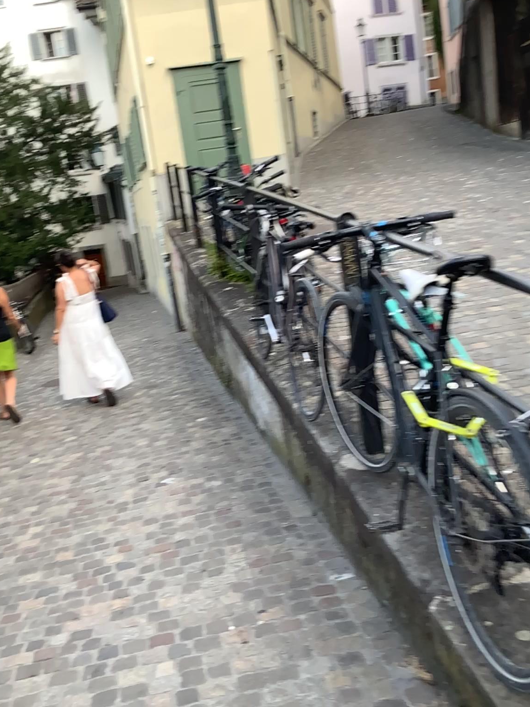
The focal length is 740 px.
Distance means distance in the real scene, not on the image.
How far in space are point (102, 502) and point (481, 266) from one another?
10.2 feet

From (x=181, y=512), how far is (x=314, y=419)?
3.77 ft

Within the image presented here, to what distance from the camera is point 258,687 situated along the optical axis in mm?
2493

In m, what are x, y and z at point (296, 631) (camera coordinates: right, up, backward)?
(0.12, -1.03, -2.79)

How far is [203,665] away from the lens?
2663mm

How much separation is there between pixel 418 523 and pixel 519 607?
0.45 m

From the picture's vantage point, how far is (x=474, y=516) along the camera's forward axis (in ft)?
6.48

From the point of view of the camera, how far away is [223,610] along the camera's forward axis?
3.03 meters

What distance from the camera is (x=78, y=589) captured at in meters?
3.44

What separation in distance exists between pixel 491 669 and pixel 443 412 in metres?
0.66

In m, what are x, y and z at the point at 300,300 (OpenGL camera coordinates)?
(0.16, 0.24, -3.42)

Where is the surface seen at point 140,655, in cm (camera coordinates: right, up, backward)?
(-46, -112, -280)

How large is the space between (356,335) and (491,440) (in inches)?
27.3

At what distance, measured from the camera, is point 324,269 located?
2921 mm

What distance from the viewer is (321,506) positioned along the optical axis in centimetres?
391

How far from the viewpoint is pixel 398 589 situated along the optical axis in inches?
96.1

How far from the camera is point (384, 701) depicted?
234cm
